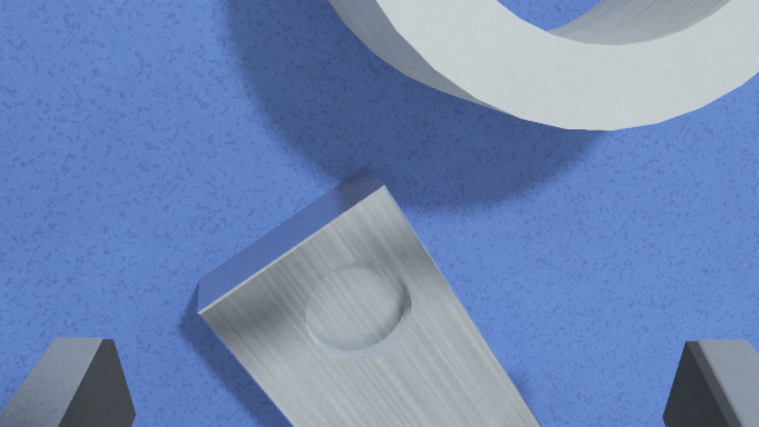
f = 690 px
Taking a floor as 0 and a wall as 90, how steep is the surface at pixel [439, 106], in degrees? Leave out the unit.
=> 0
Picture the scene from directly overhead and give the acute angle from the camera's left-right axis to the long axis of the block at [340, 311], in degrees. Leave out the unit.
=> 58
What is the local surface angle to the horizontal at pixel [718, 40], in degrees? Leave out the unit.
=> 0
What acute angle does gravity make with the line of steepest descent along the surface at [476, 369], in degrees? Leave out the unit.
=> 90
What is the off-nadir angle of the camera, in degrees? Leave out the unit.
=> 20
